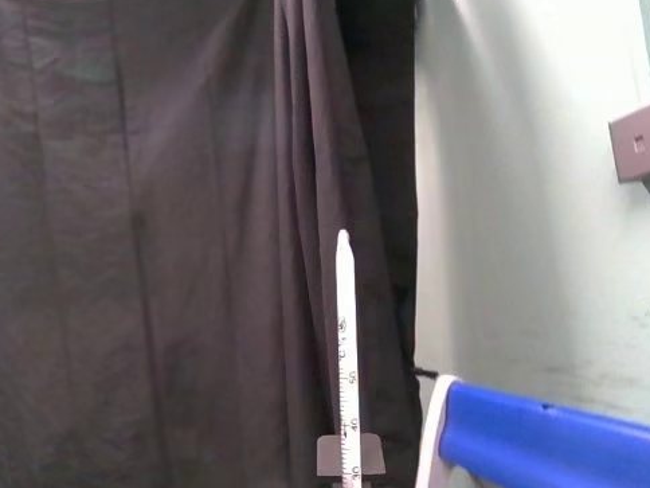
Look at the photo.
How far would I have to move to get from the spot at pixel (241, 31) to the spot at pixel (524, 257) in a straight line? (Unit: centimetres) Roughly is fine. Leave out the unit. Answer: 81
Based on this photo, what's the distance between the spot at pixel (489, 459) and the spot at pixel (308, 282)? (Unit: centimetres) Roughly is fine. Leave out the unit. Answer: 60
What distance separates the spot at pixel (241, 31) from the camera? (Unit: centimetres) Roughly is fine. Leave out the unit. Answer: 124
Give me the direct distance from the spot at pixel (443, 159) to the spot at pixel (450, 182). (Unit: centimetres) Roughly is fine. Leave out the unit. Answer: 6
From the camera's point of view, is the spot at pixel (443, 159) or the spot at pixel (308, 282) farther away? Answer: spot at pixel (443, 159)
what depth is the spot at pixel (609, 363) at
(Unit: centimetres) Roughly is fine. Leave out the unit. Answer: 80
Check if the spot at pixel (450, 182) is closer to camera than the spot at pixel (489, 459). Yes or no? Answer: No.
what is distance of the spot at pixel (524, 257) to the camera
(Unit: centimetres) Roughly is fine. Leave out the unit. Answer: 98
